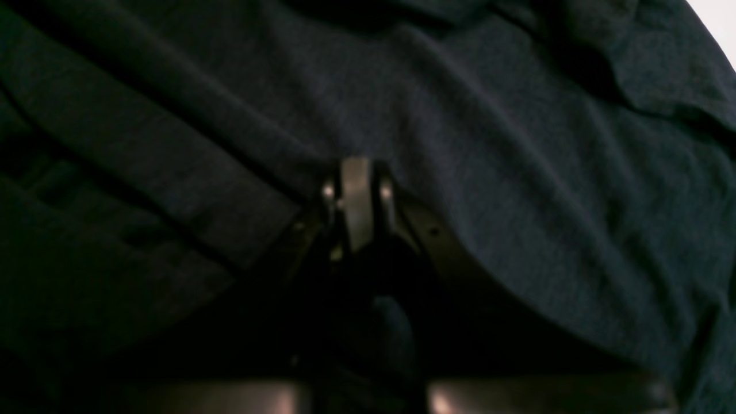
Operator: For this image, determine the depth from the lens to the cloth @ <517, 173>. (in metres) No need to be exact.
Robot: Approximately 0.13 metres
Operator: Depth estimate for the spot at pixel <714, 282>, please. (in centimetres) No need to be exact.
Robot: Approximately 13 centimetres
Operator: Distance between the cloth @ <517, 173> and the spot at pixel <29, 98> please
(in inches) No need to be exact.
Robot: Approximately 7 inches
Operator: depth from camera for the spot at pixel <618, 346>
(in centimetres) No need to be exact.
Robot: Approximately 13 centimetres
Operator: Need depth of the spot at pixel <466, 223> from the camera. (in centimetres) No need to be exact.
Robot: Approximately 13 centimetres
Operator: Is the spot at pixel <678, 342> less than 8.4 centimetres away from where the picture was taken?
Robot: No
